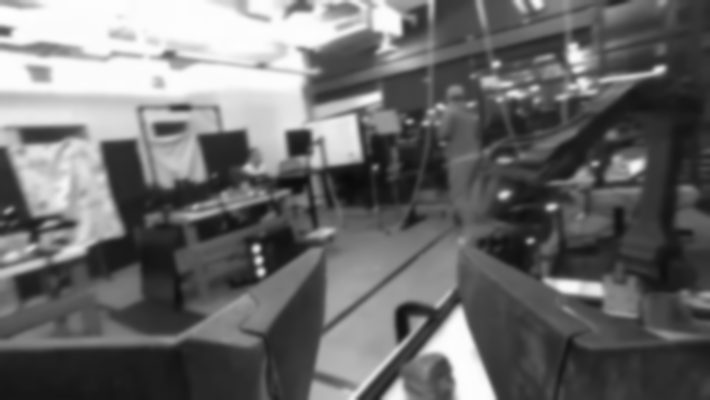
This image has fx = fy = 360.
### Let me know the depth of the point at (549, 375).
6.3 cm

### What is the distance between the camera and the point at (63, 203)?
285.9 cm

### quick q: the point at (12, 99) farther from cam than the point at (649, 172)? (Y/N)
Y

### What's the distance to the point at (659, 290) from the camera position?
62.2 cm

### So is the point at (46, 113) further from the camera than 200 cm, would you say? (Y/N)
Y

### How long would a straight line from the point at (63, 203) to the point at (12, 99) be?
159.5 cm

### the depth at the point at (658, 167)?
59.2 cm

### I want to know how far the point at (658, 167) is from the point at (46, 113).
489.7 cm

